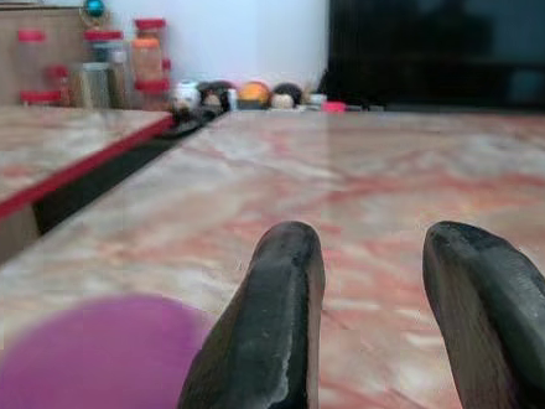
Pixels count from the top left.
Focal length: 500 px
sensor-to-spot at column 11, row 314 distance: 353 millimeters
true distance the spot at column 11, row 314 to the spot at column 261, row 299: 336 millimeters
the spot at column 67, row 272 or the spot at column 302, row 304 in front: the spot at column 302, row 304
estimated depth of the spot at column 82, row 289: 376 millimeters
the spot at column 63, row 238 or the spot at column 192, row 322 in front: the spot at column 192, row 322
